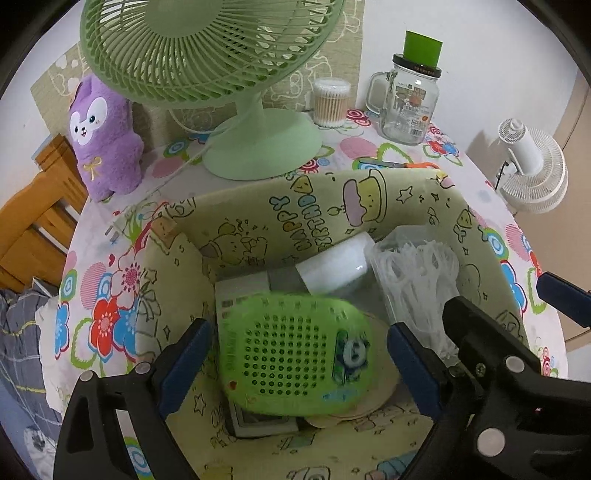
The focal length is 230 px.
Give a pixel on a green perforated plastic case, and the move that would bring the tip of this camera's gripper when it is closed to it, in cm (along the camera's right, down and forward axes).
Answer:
(296,355), offset (-0.1, 1.1, -3.0)

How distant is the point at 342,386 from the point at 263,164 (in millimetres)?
250

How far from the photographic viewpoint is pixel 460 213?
11.8cm

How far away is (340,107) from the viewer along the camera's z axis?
290 mm

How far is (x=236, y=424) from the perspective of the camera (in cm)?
11.8

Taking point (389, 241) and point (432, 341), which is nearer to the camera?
point (432, 341)

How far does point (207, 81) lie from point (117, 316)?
0.241 metres

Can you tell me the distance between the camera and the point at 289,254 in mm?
170

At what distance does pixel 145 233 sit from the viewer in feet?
0.756

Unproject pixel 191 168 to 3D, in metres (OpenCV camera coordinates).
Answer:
(-0.153, -0.128, 0.280)

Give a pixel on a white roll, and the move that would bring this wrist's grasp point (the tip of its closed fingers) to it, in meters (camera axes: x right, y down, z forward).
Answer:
(332, 266), offset (0.022, -0.030, 0.013)

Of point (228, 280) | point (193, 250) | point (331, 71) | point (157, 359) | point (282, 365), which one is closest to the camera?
point (157, 359)

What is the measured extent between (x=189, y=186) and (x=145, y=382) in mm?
263

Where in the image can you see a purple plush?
(105, 140)

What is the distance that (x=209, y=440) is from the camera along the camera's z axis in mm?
89

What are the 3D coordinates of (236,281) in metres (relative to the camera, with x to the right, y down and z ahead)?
(-0.047, 0.018, 0.169)

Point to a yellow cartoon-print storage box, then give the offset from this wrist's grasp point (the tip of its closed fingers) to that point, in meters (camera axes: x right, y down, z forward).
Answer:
(296,207), offset (-0.001, -0.065, 0.002)

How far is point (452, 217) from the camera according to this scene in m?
0.124

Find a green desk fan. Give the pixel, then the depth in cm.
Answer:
(222, 74), 12.1 cm

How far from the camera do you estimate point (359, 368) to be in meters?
0.101

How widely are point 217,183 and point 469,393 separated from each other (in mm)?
298
